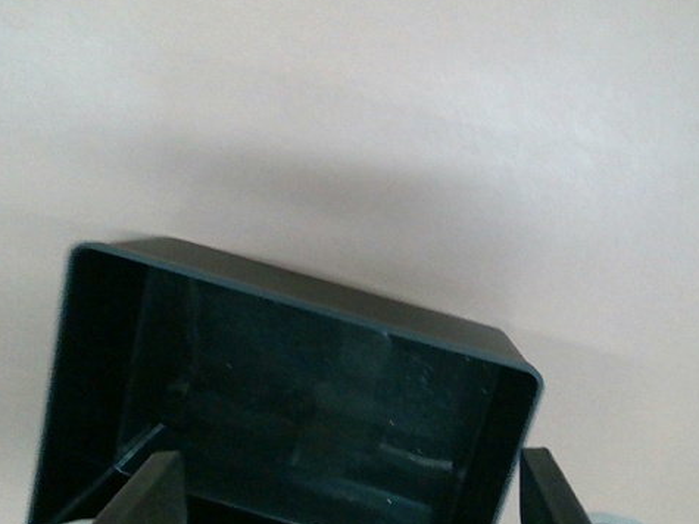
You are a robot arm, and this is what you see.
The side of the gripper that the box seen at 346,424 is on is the left.
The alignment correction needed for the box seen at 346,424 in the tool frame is 23mm left and 121mm down.
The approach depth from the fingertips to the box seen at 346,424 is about 300mm.
